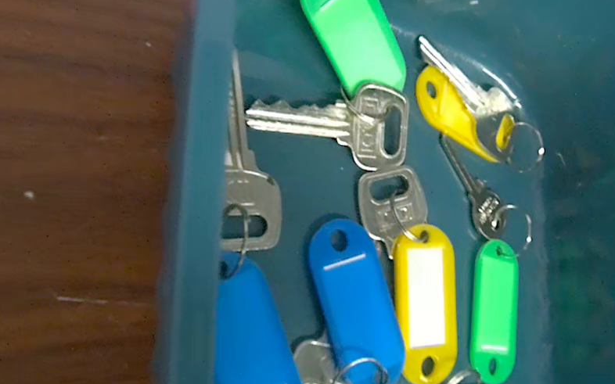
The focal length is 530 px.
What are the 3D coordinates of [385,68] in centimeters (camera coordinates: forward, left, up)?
(16.4, -2.5, 3.5)

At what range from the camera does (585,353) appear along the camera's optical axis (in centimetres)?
17.7

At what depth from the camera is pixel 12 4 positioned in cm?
13.1

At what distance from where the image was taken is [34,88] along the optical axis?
130mm

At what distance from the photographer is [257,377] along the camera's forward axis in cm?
13.2

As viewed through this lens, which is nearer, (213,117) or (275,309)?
(213,117)

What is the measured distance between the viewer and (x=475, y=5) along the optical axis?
0.578 ft

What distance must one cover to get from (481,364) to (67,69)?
14.9 centimetres

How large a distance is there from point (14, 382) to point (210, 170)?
76 millimetres

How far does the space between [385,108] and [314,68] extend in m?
0.025

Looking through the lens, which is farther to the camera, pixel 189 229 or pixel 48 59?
pixel 48 59

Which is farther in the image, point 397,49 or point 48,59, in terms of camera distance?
point 397,49

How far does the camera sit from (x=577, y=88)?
18.3 centimetres

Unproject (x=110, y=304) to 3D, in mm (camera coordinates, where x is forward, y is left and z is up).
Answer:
(130, 44, -25)

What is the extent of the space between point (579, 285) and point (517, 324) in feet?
0.088

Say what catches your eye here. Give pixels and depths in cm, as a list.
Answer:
- box [595, 76]: 17.6 cm
- keys [368, 295]: 15.4 cm

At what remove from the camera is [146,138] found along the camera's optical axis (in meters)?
0.140

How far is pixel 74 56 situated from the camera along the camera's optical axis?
0.135 meters
